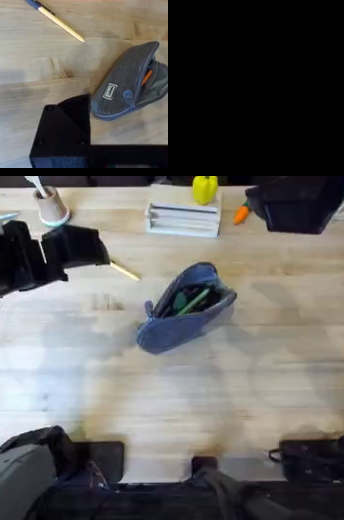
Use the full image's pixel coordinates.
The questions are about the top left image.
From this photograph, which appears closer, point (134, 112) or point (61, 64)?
point (61, 64)

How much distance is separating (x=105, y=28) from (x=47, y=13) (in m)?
0.15

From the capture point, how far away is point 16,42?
0.33 m

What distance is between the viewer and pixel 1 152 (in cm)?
30.6

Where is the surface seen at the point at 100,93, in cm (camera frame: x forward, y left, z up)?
(37.7, -3.7, -2.1)

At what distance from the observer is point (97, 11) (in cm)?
41.9

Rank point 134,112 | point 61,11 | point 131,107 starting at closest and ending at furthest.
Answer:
point 131,107 < point 61,11 < point 134,112

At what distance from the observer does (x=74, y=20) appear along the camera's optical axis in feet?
1.27

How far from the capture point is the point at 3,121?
0.31 m

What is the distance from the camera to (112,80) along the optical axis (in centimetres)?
37.4

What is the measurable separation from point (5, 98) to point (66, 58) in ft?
0.47

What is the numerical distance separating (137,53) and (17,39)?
0.25 metres

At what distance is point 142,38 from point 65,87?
28.0 centimetres

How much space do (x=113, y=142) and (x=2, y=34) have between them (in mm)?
346

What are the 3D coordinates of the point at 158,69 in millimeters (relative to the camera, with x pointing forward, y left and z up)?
(427, -192, 36)

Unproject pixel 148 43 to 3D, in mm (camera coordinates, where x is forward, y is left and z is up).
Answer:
(385, -147, 92)

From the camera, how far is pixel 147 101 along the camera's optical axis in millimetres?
386

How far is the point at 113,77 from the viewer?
14.88 inches

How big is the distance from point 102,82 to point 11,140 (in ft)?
0.72

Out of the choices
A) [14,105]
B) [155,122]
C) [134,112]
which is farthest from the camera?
[155,122]

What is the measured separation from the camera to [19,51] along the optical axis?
1.074ft

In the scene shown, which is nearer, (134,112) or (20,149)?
(20,149)

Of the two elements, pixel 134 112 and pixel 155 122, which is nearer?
pixel 134 112
